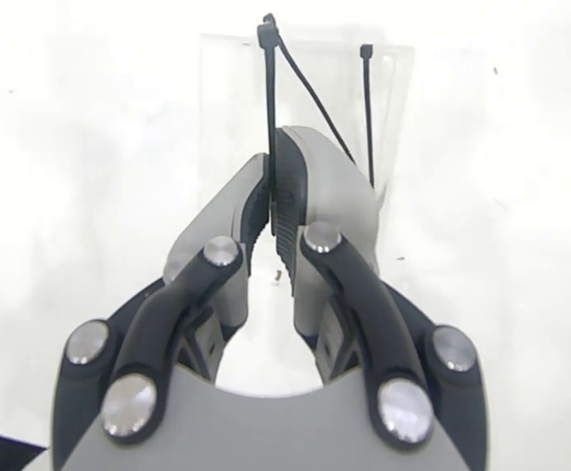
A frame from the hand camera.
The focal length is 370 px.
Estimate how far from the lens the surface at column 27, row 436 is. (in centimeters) 37.6 centimeters
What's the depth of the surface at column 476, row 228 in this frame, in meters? 0.200 meters
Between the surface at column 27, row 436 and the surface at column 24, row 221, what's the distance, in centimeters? 22.2 centimeters
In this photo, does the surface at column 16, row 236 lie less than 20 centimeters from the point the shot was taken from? nope
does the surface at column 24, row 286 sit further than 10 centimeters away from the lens yep
